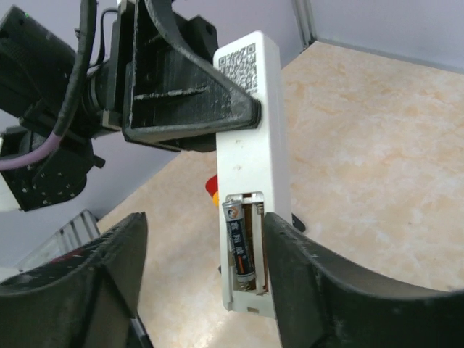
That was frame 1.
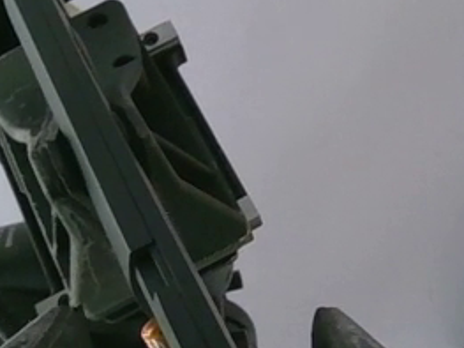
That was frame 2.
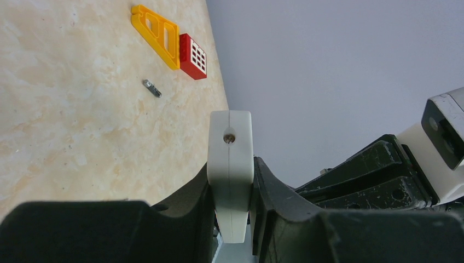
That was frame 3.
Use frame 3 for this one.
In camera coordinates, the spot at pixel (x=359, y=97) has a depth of seventy-four centimetres.
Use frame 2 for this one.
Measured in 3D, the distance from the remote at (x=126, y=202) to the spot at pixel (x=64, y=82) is four centimetres.
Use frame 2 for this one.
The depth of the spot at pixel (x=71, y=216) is eighteen centimetres.
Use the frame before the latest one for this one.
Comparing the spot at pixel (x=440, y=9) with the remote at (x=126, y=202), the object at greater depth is the spot at pixel (x=440, y=9).
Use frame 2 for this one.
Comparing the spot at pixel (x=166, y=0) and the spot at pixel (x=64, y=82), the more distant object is the spot at pixel (x=166, y=0).
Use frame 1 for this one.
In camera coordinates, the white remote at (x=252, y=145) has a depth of sixteen centimetres.
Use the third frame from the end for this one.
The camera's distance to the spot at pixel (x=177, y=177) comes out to sixty-eight centimetres.
